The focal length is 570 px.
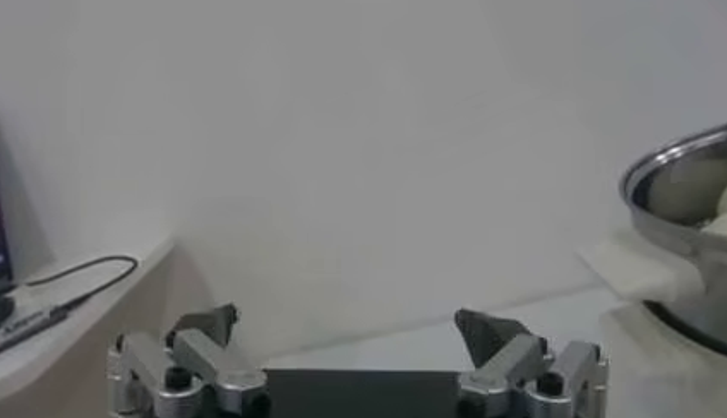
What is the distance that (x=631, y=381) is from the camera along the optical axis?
1.795 feet

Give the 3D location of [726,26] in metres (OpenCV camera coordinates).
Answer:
(0.410, -0.207, 0.659)

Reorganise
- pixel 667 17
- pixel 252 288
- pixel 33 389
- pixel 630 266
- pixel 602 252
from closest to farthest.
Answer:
pixel 630 266
pixel 602 252
pixel 667 17
pixel 252 288
pixel 33 389

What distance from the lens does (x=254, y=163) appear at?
2.419ft

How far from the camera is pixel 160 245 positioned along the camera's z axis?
2.357 feet

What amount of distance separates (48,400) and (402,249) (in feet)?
1.965

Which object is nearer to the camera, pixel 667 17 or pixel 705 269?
pixel 705 269

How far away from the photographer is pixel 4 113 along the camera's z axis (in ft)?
2.455

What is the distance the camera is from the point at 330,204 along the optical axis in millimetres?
741

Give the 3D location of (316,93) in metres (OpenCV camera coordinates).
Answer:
(-0.061, -0.146, 0.710)

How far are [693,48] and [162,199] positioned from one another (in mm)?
684

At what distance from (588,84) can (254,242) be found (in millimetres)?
464

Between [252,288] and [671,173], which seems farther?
[252,288]

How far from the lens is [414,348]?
2.320ft

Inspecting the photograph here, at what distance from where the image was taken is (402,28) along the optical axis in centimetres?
68.5

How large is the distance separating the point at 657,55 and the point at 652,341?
0.419m

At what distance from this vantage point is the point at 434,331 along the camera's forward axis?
735 millimetres

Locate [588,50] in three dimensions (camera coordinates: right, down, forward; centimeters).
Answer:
(26.4, -18.7, 67.6)

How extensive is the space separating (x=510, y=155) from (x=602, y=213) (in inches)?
5.28

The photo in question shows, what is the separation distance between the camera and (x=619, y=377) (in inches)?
21.95

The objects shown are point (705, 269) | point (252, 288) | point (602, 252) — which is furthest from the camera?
point (252, 288)

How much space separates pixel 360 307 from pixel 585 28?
1.456ft
